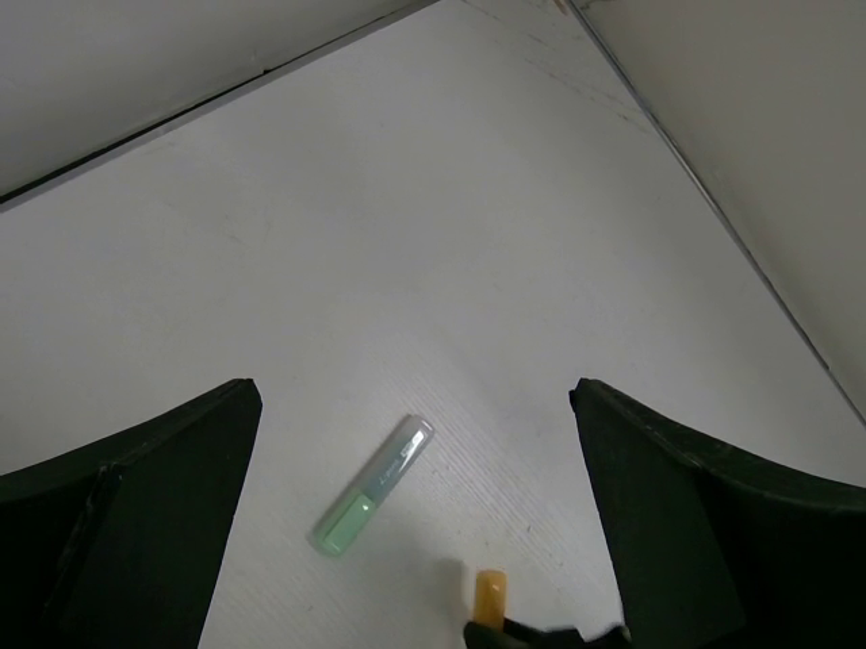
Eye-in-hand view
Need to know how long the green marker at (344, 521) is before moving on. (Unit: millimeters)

Around 119mm long.

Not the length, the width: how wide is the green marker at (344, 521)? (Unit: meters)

Somewhere near 0.026m.

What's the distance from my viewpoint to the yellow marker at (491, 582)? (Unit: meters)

I'd estimate 0.394m.

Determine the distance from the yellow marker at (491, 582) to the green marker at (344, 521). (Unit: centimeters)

roughly 12.1cm

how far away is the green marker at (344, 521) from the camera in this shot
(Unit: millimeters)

About 372mm.

